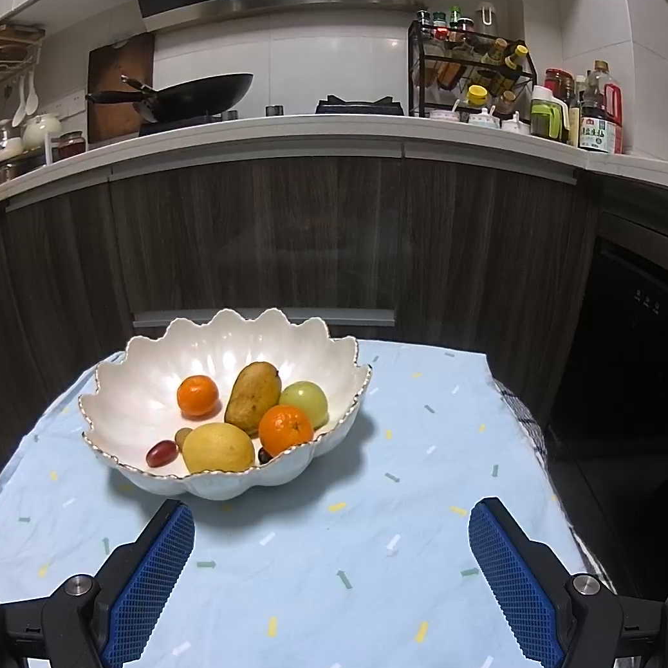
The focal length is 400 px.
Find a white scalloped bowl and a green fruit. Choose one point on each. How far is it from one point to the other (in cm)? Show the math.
White scalloped bowl: at (130, 412), depth ≈ 38.3 cm
Green fruit: at (305, 395), depth ≈ 36.8 cm
Offset across the image ≈ 19.1 cm
Depth offset = 38.3 − 36.8 = 1.5 cm
Distance = √(offset across the image² + depth offset²) = √(19.1² + 1.5²) = 19.2 cm
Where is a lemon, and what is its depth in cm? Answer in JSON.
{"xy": [212, 445], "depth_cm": 29.7}
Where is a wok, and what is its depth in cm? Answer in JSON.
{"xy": [208, 96], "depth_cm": 72.2}
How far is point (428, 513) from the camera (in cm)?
30.3
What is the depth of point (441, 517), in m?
0.299
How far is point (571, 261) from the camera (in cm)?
68.3
